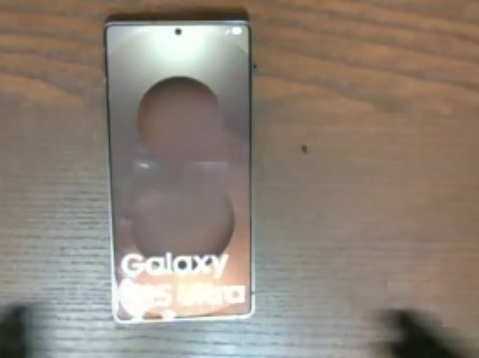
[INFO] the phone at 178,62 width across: 7.6 cm.
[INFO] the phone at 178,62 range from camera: 29.3 cm.
